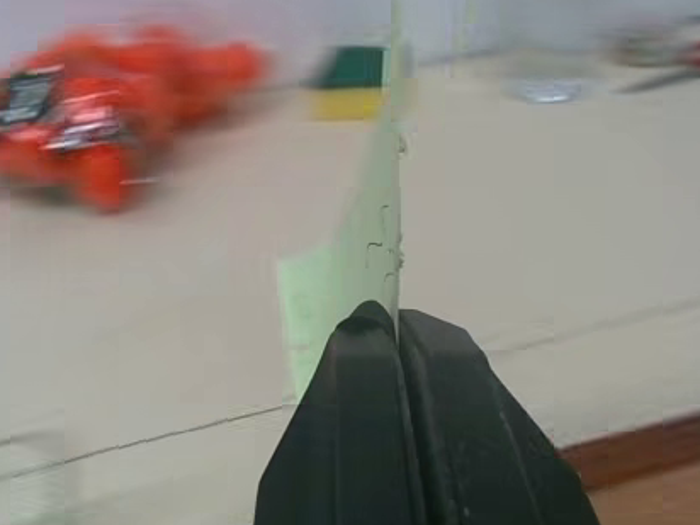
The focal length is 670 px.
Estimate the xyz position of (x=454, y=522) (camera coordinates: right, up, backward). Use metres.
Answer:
(0.009, -0.023, -0.060)

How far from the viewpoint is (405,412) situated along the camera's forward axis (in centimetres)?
7.0

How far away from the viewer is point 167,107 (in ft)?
1.46

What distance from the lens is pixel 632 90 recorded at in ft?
1.83

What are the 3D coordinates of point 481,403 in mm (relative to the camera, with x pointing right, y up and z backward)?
(14, -15, -71)

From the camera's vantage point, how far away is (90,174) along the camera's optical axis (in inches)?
15.78

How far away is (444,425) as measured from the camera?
0.221ft

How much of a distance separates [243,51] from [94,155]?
0.17 meters

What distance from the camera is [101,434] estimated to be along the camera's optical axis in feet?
0.90

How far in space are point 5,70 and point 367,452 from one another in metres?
0.54

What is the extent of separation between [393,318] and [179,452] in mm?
198

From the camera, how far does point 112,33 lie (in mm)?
509

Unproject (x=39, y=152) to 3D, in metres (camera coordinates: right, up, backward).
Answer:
(-0.187, 0.067, -0.402)

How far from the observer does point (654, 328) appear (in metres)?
0.31

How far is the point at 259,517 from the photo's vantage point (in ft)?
0.20
